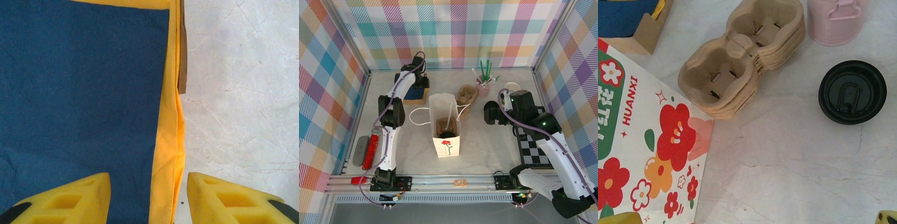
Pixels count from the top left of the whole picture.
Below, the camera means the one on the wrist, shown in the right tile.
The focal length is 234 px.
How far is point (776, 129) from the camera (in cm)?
38.5
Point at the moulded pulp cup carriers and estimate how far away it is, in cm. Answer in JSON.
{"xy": [742, 51], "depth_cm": 33.9}
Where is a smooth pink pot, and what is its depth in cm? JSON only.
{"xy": [834, 15], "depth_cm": 33.4}
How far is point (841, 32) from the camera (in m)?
0.369
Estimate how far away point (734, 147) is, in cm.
39.4
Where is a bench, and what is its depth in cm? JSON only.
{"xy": [804, 188], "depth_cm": 34.9}
